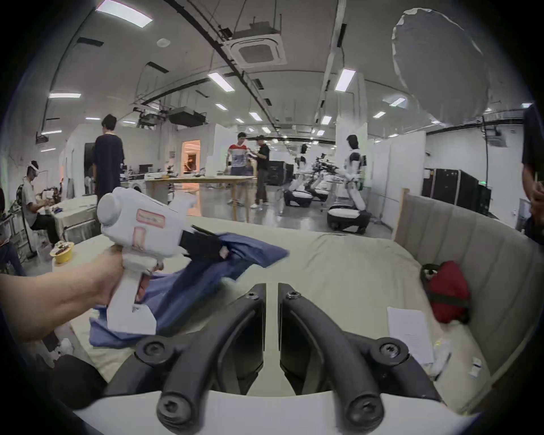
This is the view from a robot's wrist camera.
How far does pixel column 359, row 230 lie from the point of view of this shot? 7 ft
what is distance of pixel column 387, row 165 to the camera 9 ft
is pixel column 393, row 269 closer than 3 ft to the camera yes
What's the distance from my viewpoint to pixel column 367, row 223? 7 ft
How far does pixel column 146, row 115 lie from the point of view of this shot? 15 ft
For the log: distance between pixel column 393, row 269 and pixel column 367, row 223? 6 ft
